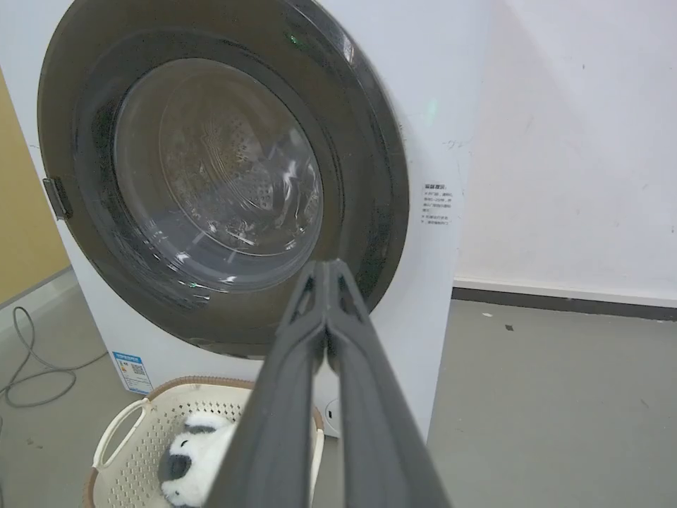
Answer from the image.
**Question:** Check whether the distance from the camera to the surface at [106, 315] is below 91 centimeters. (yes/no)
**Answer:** yes

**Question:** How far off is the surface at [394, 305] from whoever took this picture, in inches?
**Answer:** 18.0

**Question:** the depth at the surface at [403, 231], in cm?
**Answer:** 36.3

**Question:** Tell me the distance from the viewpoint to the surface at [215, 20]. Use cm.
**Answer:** 32.4

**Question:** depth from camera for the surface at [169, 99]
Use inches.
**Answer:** 16.5

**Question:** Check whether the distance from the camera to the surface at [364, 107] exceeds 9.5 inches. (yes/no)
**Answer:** yes

